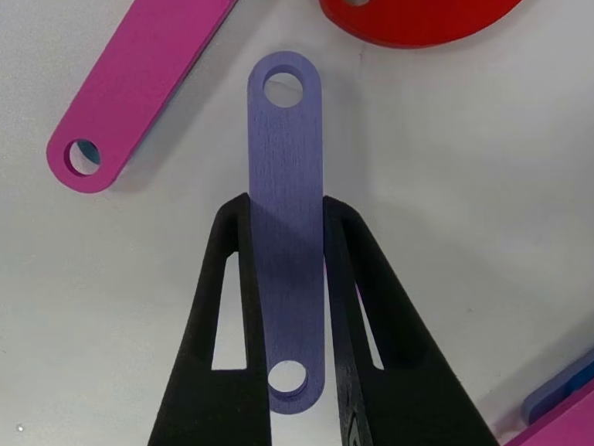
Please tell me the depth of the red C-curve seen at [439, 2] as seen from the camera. 5.1 inches.
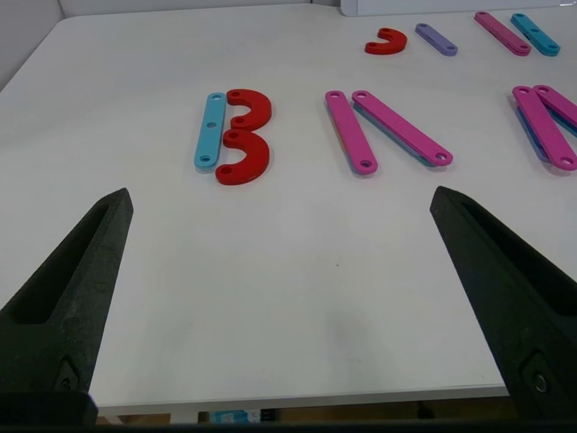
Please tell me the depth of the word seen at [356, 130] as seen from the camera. 13.9 inches.
